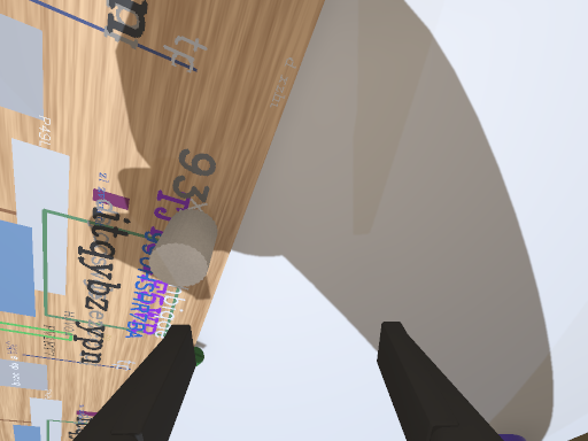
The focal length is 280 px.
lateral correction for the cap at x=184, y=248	left
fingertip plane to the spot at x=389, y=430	3 in
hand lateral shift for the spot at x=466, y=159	3 in right
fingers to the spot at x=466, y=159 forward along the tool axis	1 in
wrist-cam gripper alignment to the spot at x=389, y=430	3 in right, 7 in down
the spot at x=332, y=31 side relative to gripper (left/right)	right
